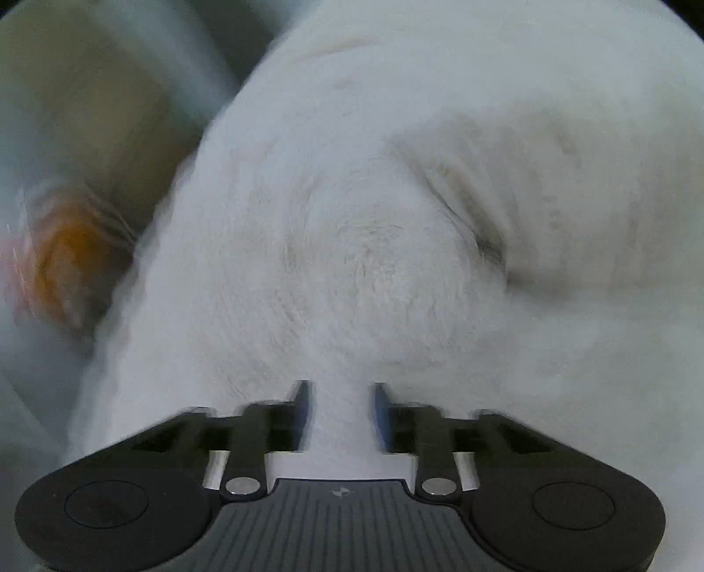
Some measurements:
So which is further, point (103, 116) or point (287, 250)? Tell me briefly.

Point (103, 116).

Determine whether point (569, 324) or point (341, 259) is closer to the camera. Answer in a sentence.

Point (569, 324) is closer to the camera.

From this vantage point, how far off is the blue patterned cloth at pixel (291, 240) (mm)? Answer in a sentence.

There isn't a blue patterned cloth in this view.

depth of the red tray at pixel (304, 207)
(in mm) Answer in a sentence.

I'd need a view that shows the red tray, and this one doesn't.

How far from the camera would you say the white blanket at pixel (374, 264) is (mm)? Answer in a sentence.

Its depth is about 240 millimeters.

